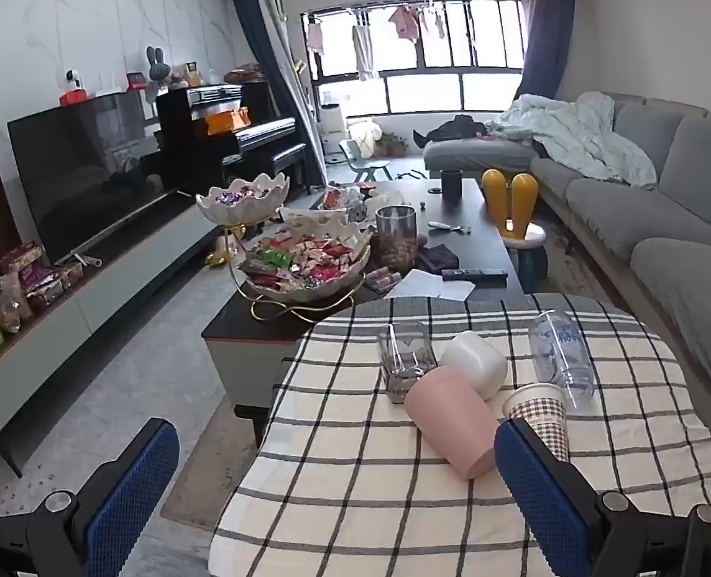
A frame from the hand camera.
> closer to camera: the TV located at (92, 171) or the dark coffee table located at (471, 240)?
the dark coffee table
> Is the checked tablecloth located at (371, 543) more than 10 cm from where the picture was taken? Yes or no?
yes
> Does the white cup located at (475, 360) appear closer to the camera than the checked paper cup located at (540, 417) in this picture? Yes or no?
no
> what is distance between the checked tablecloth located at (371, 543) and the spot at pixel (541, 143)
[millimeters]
2451 mm
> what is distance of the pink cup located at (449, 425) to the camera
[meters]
0.344 m
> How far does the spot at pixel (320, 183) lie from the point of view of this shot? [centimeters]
338.0 cm
